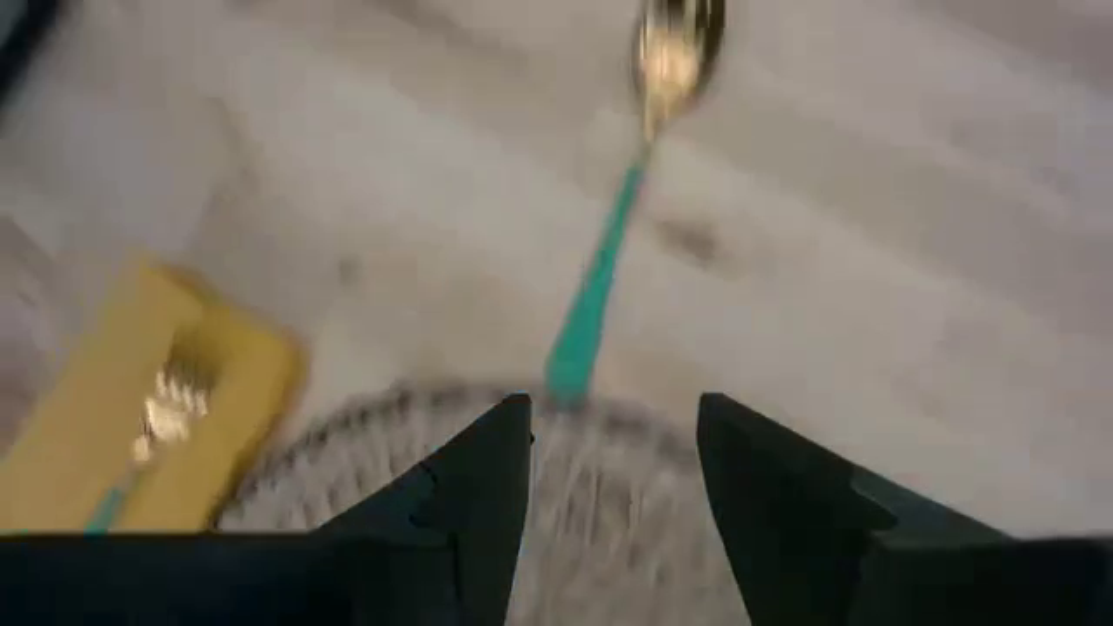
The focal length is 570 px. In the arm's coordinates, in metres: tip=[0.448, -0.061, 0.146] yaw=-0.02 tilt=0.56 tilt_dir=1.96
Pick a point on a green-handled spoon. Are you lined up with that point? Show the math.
Green-handled spoon: at (613, 253)
Going straight down, the gripper lands at: (666, 410)
Error right in the image ≈ -0.022 m
Error up in the image ≈ 0.073 m
Image right, in the arm's axes = (cos(yaw), sin(yaw)) = (cos(-0.02), sin(-0.02)) = (1.000, -0.020)
Image up, in the arm's axes = (-sin(yaw), cos(yaw)) = (0.020, 1.000)
Move = error right × image right + error up × image up = -0.022 × (1.000, -0.020) + 0.073 × (0.020, 1.000) = (-0.021, 0.073) m
New position = tip + move = (0.448, -0.061) + (-0.021, 0.073) = (0.427, 0.012) m
Length of the move = √((-0.021)² + 0.073²) = 0.076 m
Lined up (within 0.02 m)? 0.076 ≥ 0.02, so no
